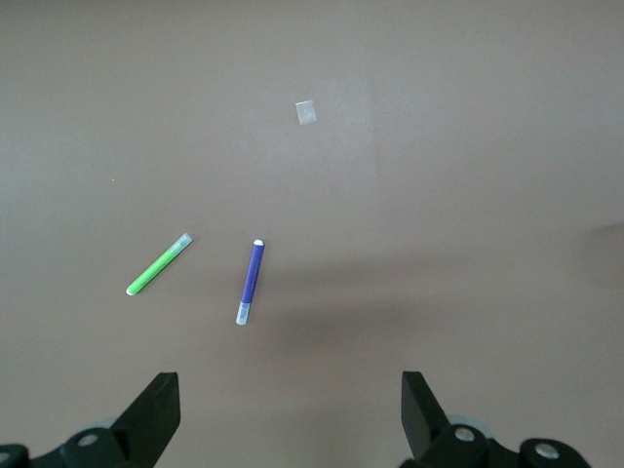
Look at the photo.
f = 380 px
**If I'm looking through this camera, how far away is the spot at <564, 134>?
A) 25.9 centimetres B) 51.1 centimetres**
B

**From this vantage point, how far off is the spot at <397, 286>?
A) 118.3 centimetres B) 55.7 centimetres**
B

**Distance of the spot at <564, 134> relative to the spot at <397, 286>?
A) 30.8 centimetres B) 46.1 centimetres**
A

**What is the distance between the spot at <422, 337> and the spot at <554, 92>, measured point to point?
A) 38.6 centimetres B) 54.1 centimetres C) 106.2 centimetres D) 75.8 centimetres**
A

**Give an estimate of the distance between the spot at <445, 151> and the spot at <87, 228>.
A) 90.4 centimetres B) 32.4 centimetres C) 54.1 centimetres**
C

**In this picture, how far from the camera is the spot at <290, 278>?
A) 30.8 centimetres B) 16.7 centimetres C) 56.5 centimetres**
C

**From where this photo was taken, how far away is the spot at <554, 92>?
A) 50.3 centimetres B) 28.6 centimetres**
A

